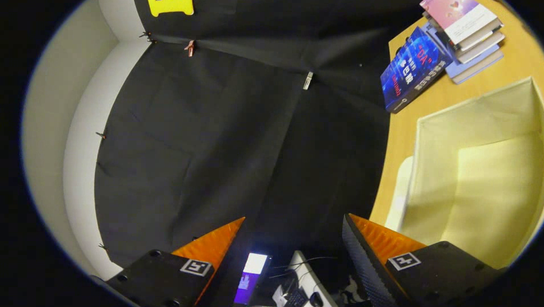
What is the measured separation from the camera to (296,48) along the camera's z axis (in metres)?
0.812

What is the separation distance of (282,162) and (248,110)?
339 mm

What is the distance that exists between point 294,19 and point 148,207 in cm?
128.5

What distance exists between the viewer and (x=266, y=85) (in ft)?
2.987

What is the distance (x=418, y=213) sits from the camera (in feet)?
0.580

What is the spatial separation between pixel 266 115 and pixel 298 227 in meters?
0.661

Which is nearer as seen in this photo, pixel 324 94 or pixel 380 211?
pixel 380 211

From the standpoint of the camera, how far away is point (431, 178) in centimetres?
18.5

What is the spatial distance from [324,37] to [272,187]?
86.4cm

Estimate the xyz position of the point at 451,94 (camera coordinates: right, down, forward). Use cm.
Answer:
(39.9, -14.9, 25.4)

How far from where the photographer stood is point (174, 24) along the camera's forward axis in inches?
29.81

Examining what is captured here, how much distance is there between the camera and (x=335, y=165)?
2.907 ft

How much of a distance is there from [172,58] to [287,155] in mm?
1007

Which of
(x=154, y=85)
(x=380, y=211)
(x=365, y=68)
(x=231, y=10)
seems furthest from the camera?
(x=154, y=85)

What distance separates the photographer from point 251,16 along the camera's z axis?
0.646 m

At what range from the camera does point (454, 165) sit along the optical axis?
0.612 ft

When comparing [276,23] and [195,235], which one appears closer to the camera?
[276,23]

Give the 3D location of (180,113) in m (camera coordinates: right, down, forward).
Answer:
(-0.490, -0.230, 0.893)

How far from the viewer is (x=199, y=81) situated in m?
0.913

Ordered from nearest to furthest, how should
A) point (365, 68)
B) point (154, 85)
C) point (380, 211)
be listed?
point (380, 211) < point (365, 68) < point (154, 85)

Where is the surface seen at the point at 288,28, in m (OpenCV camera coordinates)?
(0.053, -0.666, 0.694)

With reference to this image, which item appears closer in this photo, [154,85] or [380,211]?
[380,211]

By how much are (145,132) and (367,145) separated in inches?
47.82
